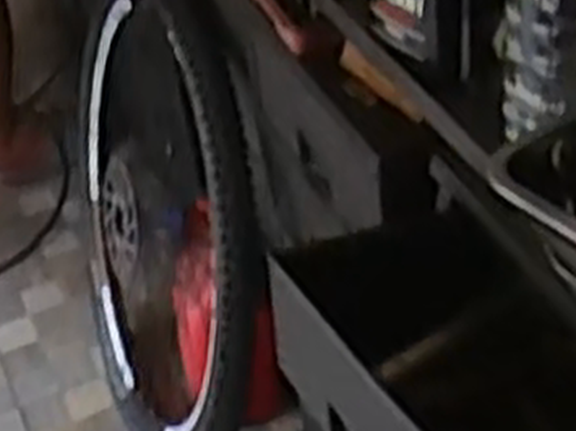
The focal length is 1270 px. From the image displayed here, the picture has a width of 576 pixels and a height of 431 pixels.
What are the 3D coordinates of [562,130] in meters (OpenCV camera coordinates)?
(0.186, -0.058, 0.861)

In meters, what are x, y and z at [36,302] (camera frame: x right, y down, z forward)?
(-0.419, 0.145, 2.138)

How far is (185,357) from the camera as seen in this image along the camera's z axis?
71.09 inches

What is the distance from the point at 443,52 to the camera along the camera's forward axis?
1005 mm

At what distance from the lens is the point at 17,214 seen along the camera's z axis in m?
2.34

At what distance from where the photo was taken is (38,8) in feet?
9.05

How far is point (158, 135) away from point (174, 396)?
0.39 metres

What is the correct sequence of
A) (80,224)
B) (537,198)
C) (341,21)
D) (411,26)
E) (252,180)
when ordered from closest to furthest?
(537,198) → (411,26) → (341,21) → (252,180) → (80,224)

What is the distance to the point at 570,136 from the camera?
2.840ft

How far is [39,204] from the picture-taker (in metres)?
2.35

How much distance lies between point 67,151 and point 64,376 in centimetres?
51.0

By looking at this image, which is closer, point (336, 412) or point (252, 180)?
point (336, 412)

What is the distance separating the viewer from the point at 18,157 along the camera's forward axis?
238.5 cm

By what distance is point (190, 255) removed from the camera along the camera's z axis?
174.8cm

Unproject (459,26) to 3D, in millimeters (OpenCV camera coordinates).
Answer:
(135, -148, 999)

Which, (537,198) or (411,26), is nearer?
(537,198)

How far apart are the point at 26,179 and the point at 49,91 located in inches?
8.05

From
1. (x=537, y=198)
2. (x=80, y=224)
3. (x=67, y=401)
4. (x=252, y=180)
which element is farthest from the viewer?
(x=80, y=224)

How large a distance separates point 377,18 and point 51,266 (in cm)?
125.9

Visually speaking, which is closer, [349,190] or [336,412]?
[336,412]

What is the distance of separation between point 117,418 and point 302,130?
0.74 metres

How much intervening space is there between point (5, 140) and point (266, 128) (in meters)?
1.02

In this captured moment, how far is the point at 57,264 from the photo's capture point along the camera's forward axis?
2194 millimetres
